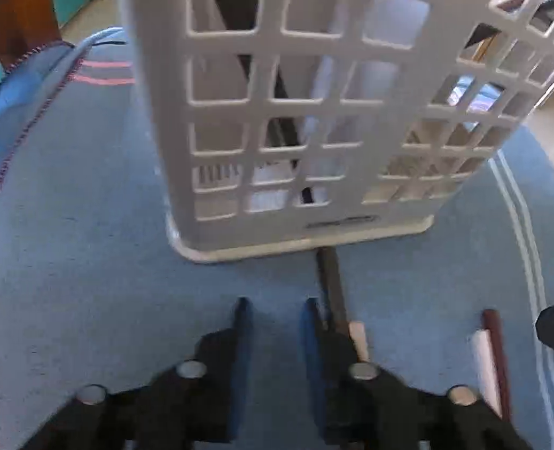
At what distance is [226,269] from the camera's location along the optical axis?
139 millimetres

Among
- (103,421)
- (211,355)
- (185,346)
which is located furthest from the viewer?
(185,346)

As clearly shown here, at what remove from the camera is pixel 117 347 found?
0.114m

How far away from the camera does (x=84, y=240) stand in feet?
0.434

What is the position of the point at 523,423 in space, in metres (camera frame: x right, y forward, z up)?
(0.128, 0.111, -0.102)

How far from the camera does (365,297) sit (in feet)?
0.453

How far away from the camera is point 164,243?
0.140 m

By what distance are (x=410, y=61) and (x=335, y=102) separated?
0.023 metres

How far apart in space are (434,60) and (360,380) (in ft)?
0.280

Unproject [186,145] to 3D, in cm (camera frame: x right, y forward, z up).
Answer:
(-2.4, 8.4, 2.1)

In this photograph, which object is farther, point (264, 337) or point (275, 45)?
point (264, 337)

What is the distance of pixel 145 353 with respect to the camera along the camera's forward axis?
0.115m

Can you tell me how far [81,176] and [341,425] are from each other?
15.9cm

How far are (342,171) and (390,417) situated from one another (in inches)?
3.14

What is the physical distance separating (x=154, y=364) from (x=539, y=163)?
296 mm

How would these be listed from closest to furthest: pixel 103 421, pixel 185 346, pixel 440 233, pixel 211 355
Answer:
1. pixel 103 421
2. pixel 211 355
3. pixel 185 346
4. pixel 440 233

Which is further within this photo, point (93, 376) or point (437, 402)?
point (93, 376)

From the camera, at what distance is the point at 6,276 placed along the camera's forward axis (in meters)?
0.114

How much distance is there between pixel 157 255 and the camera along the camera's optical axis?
5.36 inches

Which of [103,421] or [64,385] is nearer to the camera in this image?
[103,421]

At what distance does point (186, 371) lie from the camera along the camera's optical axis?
80mm

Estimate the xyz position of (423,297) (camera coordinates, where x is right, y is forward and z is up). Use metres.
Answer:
(0.069, 0.142, -0.034)

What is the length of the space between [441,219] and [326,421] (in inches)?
5.24
